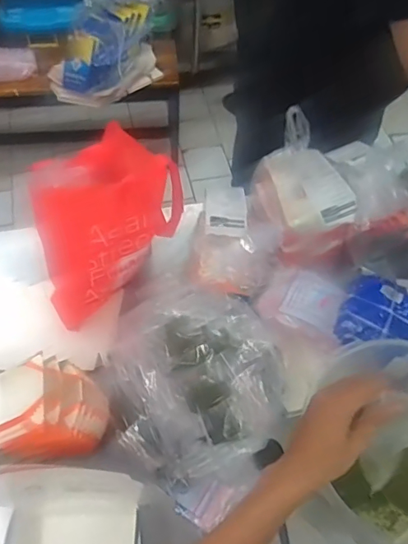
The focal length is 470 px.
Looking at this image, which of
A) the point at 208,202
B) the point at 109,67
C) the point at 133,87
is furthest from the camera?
the point at 133,87

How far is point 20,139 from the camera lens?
2438mm

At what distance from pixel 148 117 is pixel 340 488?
6.558 ft

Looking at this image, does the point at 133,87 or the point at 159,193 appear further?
the point at 133,87

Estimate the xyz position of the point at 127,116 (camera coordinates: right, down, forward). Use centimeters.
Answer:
(-38.5, -76.9, 235.2)

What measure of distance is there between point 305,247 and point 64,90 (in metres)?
1.26

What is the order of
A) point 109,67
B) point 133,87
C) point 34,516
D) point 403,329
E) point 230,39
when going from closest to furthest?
point 34,516 → point 403,329 → point 109,67 → point 133,87 → point 230,39

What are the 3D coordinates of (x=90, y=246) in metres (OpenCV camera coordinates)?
(-0.175, -0.038, 0.713)

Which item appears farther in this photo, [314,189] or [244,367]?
[314,189]

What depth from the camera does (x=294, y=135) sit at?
86.9 centimetres

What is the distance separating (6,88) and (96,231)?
1.43 meters

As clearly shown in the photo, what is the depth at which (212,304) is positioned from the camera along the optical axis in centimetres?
79.6

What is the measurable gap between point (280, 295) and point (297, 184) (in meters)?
0.20

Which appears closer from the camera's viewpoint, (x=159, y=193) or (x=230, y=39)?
(x=159, y=193)

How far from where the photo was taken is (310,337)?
812 mm

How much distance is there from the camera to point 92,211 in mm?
694

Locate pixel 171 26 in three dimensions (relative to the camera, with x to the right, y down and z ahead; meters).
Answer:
(-0.149, -1.059, 2.090)

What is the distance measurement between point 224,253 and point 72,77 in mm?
1199

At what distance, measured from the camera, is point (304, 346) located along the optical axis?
0.81 metres

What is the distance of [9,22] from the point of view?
2.07 meters

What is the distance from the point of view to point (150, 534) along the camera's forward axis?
2.236 feet

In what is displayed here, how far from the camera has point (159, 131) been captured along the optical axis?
2443 millimetres

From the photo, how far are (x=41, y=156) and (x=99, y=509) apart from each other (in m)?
2.03
